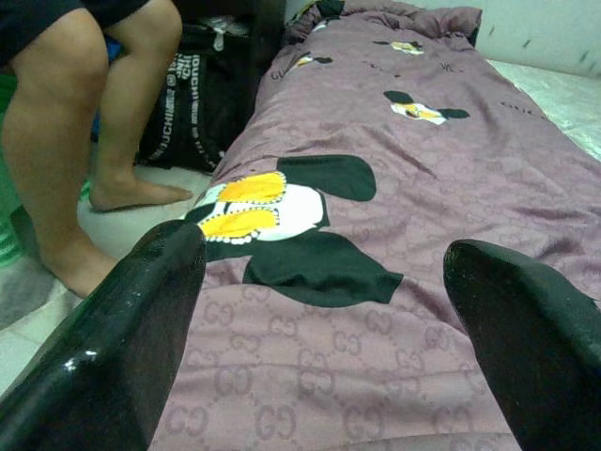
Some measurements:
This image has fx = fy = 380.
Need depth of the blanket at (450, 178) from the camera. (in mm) It's roughly 434 millimeters from the lens.
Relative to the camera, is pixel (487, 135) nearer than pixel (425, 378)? No.
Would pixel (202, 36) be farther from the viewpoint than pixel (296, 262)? Yes.
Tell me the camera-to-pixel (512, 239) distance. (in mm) About 320 millimeters from the camera.
